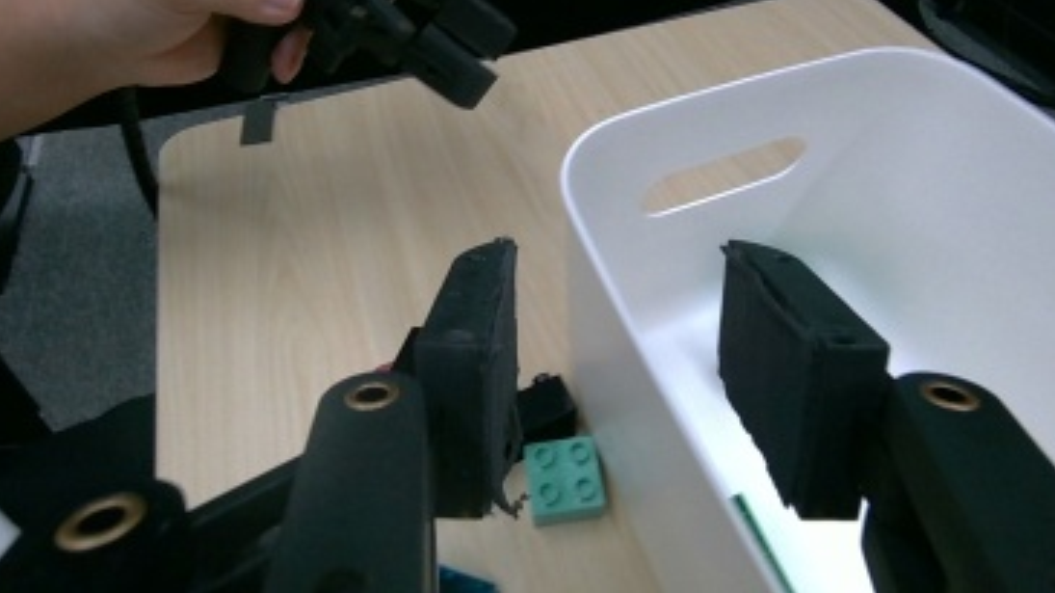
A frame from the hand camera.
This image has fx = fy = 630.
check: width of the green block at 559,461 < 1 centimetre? No.
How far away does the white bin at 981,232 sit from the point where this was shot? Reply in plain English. The depth is 26.3 centimetres.
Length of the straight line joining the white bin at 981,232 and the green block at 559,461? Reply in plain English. roughly 20.5 centimetres
